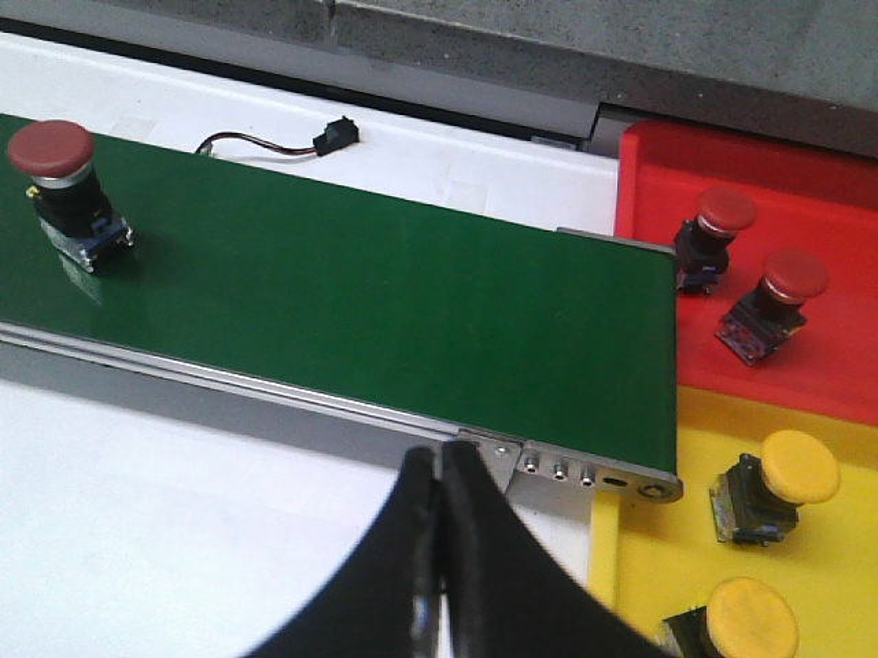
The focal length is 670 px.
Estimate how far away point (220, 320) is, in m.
0.366
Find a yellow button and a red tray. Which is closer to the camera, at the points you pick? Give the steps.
Yellow button: at (751, 623), depth ≈ 28.6 cm
Red tray: at (815, 198), depth ≈ 56.1 cm
Comparison: 28.6 < 56.1
Closer: yellow button
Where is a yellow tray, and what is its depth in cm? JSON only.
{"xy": [660, 561], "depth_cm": 37.6}
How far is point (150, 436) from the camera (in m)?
0.399
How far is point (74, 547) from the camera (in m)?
0.358
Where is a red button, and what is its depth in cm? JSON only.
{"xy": [50, 150], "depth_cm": 32.5}
